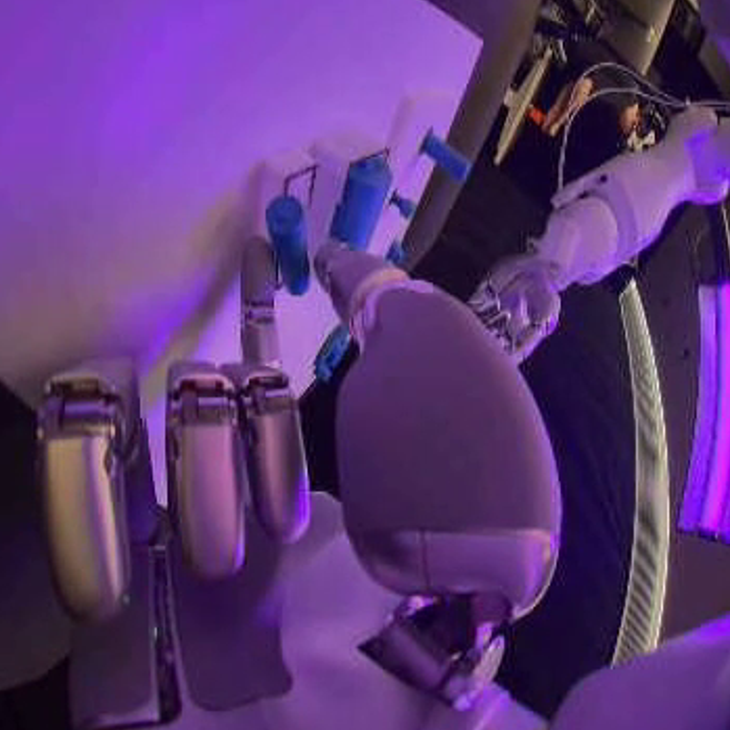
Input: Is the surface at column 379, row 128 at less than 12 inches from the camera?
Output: Yes.
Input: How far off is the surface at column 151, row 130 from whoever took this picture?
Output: 2.0 inches.
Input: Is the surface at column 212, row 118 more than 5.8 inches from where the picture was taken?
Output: No.
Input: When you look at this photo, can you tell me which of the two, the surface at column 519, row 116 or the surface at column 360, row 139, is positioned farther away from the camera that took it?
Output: The surface at column 519, row 116.
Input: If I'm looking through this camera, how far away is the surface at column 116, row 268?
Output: 2.5 inches.
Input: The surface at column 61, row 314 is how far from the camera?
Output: 2.1 inches.
